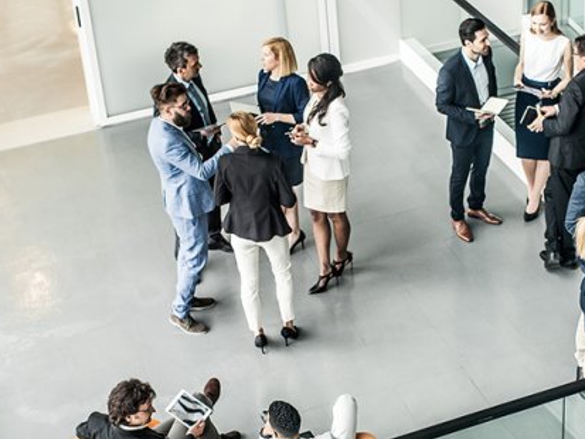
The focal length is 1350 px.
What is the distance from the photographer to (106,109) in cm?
1177

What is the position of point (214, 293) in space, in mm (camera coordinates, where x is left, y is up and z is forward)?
(544, -520, 9457)

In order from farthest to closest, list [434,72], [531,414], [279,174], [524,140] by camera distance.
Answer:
[434,72] → [524,140] → [279,174] → [531,414]

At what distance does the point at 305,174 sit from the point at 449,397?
179 centimetres

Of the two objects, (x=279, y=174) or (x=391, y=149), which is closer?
(x=279, y=174)

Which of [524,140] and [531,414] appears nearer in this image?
[531,414]

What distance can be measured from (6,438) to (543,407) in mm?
3437

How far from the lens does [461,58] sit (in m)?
9.13

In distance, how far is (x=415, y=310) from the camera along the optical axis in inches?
359

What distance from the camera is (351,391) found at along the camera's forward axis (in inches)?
331

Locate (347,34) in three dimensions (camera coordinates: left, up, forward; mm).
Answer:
(-499, 1669, 12163)

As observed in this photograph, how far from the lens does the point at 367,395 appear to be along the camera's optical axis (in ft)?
27.5

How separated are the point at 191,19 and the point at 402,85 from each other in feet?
6.38

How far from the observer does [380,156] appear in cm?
1093

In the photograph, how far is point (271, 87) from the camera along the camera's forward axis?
354 inches

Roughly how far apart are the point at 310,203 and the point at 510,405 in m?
2.77

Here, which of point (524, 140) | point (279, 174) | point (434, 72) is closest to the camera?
point (279, 174)

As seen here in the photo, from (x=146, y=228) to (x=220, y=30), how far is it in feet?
7.59

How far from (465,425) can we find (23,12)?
378 inches

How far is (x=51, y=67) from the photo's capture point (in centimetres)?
1325

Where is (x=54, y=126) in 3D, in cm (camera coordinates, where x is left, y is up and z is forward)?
(209, 82, 1194)

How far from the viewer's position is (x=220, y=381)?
859 centimetres

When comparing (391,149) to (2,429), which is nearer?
(2,429)
